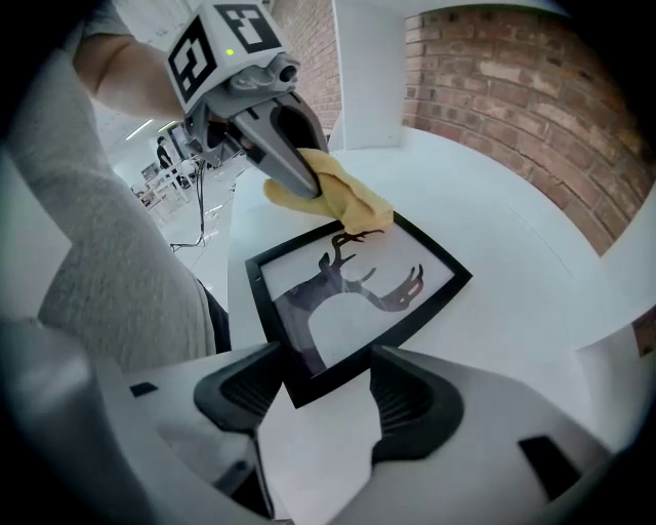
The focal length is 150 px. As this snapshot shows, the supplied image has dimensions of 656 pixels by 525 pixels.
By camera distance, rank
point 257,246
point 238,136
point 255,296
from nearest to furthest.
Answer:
point 238,136, point 255,296, point 257,246

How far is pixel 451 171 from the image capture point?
1.046ft

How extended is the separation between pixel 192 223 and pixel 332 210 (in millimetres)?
2440

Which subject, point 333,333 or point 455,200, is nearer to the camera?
point 333,333

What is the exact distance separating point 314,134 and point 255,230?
15.2 centimetres

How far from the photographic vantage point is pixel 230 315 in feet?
0.468

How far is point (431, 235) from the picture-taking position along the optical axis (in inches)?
7.21

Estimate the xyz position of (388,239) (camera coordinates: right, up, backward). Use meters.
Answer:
(0.074, 0.035, -0.177)

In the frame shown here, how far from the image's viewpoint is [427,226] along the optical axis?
19.4cm

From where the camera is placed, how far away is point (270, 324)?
13.2 centimetres

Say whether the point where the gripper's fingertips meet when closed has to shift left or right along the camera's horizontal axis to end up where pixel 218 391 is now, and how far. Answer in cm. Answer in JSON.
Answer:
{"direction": "left", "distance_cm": 3.3}

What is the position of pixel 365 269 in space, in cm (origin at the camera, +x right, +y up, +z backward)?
(3.9, -0.1, -15.6)

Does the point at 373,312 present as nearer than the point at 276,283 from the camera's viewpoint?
Yes

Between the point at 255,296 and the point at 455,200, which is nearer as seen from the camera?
the point at 255,296

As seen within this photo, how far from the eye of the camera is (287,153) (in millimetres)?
113

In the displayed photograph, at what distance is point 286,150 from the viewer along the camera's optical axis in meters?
0.112

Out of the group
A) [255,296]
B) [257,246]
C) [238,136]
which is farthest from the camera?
[257,246]

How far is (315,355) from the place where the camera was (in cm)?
11.4

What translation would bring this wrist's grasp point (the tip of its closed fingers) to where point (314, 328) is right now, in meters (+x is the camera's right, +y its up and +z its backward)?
(-0.005, 0.001, -0.021)

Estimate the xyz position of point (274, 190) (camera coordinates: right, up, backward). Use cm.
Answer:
(-6.4, 9.3, -16.6)

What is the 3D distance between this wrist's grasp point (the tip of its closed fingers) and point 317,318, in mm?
27

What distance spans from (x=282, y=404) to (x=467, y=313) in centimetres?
18.9

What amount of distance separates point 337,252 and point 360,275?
3.8 centimetres

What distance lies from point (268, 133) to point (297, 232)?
0.123 m

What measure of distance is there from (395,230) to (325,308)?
132 mm

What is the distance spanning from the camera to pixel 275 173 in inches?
4.92

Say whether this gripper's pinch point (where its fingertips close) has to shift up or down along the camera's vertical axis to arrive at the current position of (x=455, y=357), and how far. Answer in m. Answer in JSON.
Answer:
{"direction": "down", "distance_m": 0.025}
